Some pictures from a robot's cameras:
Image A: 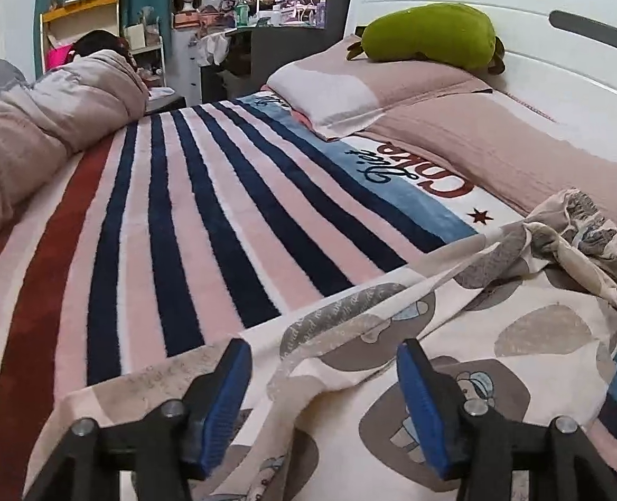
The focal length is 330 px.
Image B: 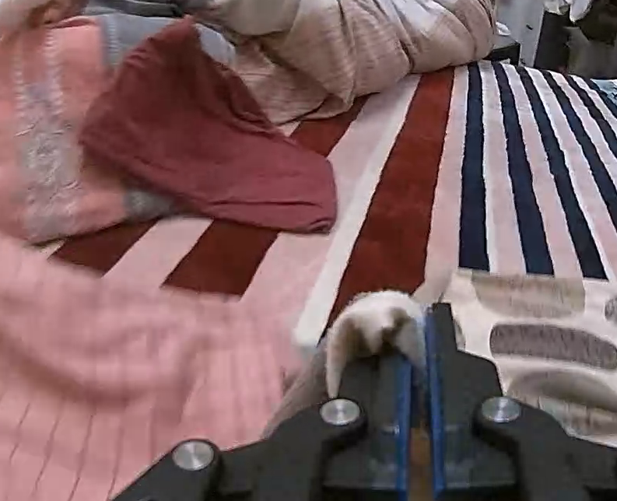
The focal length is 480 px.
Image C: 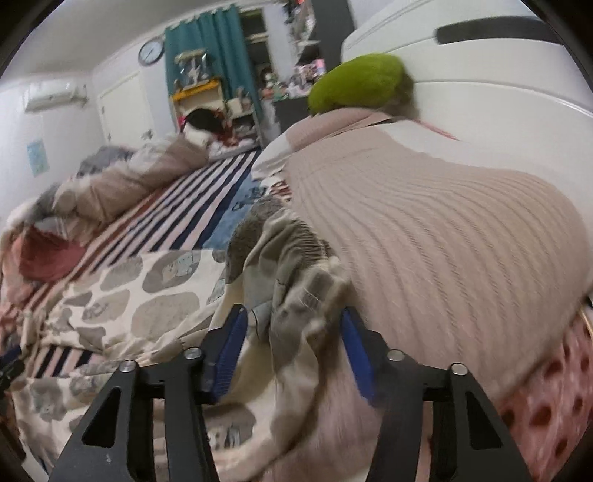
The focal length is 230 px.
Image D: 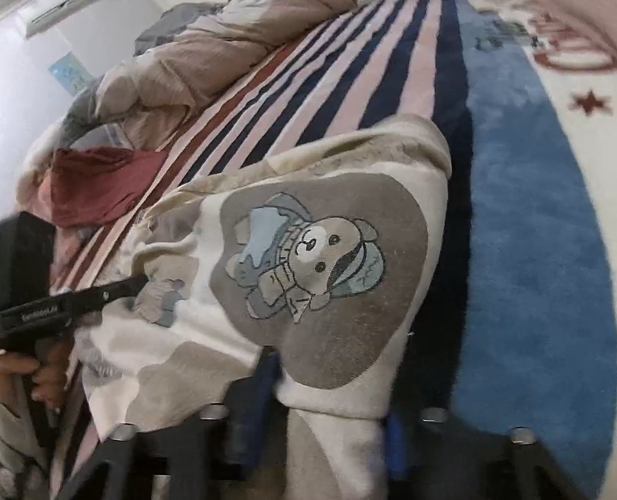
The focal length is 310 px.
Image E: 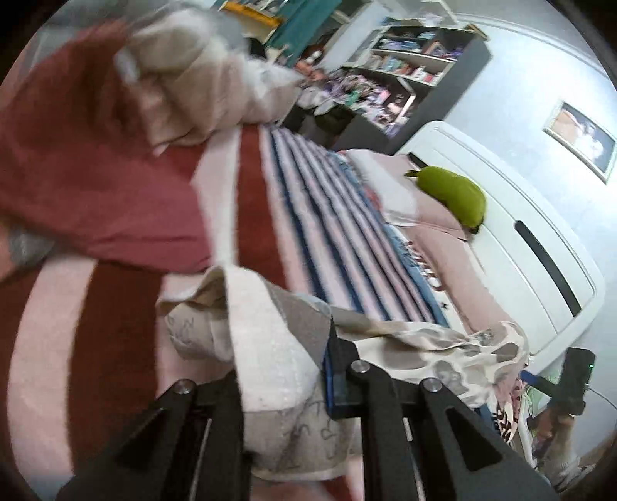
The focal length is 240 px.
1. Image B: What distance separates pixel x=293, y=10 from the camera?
0.634 metres
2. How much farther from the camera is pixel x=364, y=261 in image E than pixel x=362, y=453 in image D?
0.397 metres
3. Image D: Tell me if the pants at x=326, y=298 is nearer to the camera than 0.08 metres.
no
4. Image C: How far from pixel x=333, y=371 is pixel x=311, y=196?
0.269 metres
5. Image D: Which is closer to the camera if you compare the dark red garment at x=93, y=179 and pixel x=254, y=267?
pixel x=254, y=267
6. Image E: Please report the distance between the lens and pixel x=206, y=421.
0.062 metres
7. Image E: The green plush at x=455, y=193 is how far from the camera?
0.827 metres
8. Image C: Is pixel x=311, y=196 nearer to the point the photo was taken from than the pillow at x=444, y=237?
no
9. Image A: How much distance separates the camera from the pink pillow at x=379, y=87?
0.638 metres
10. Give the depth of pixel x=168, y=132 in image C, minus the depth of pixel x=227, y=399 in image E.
2.386 metres
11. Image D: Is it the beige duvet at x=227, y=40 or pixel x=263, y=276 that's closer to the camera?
pixel x=263, y=276
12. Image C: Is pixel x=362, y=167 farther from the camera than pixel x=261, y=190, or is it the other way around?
pixel x=261, y=190
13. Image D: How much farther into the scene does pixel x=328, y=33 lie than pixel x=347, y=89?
0.329 metres
